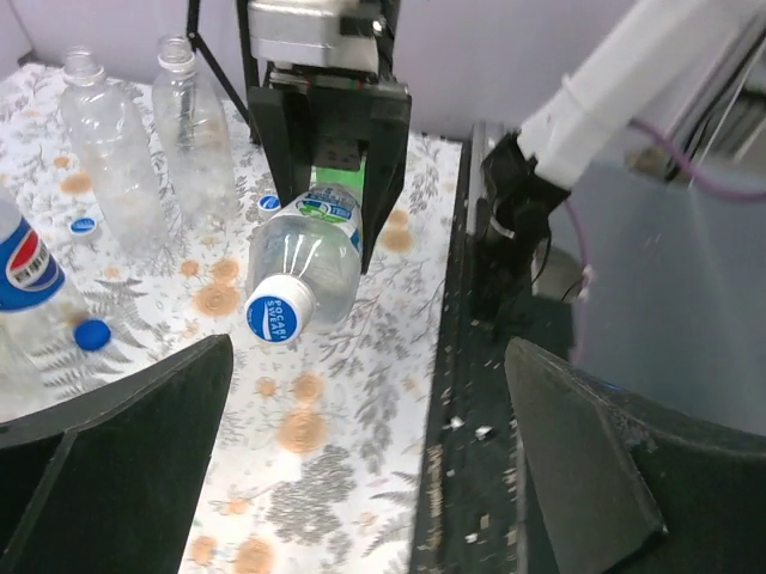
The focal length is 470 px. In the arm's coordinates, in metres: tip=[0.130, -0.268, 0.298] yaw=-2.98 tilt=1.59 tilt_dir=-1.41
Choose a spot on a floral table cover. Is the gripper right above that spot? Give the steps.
Floral table cover: at (309, 490)
Spot straight below the gripper: (330, 547)
Error right in the image ≈ -0.021 m
Error up in the image ≈ 0.041 m
Image right, in the arm's axes = (cos(yaw), sin(yaw)) = (cos(-2.98), sin(-2.98)) = (-0.987, -0.161)
Image up, in the arm's axes = (-sin(yaw), cos(yaw)) = (0.161, -0.987)
Move = error right × image right + error up × image up = -0.021 × (-0.987, -0.161) + 0.041 × (0.161, -0.987) = (0.027, -0.037) m
Target = tip + move = (0.130, -0.268) + (0.027, -0.037) = (0.157, -0.305) m
Length of the move = √(0.027² + (-0.037)²) = 0.046 m
Lined up (within 0.02 m)? 0.046 ≥ 0.02, so no
